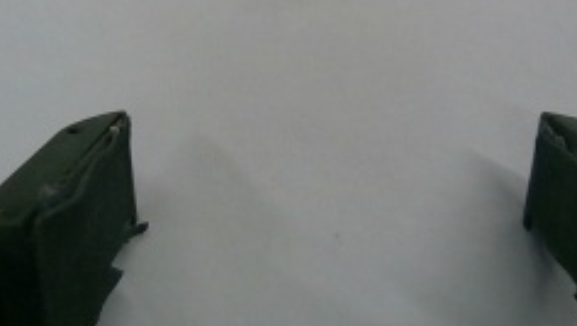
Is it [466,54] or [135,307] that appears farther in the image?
[466,54]

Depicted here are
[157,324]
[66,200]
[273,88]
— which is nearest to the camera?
[66,200]

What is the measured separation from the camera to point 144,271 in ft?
0.335

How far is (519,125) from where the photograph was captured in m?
0.115

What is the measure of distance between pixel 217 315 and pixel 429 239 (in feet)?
0.140

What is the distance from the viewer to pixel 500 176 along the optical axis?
0.362 ft

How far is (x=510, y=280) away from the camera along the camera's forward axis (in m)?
0.102

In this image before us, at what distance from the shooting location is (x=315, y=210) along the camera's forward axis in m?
0.107

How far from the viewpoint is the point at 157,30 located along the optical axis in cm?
12.5

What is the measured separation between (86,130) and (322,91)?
5.4cm

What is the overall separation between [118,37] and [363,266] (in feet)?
0.252

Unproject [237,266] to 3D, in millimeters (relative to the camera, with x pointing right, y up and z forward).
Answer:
(-10, -19, 103)

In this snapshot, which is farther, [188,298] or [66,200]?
[188,298]

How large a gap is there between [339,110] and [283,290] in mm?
40

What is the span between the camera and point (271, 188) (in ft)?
0.357

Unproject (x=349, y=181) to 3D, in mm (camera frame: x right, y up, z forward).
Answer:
(12, -4, 110)

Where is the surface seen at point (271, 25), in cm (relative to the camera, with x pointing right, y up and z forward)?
(-0.4, 3.3, 12.5)

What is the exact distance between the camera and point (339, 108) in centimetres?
11.6

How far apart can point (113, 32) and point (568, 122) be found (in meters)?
0.099

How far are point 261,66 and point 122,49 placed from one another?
3.3 cm

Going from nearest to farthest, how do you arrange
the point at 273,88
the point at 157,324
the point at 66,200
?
the point at 66,200 < the point at 157,324 < the point at 273,88

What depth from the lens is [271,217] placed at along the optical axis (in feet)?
0.349

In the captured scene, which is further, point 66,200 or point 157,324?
point 157,324
